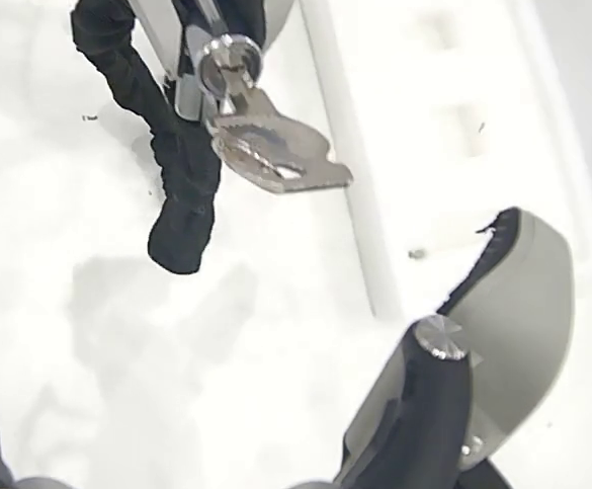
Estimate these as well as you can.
What's the z-distance of the keyhole located at x=226, y=64 from the camera?
A. 286 millimeters
B. 132 millimeters
B

between the spot at pixel x=529, y=337 and the spot at pixel x=331, y=432 which is further from camera
A. the spot at pixel x=529, y=337
B. the spot at pixel x=331, y=432
B

What's the range from the camera to the spot at pixel x=145, y=130?
A. 752 millimeters
B. 189 millimeters
C. 377 millimeters
D. 95 millimeters
C

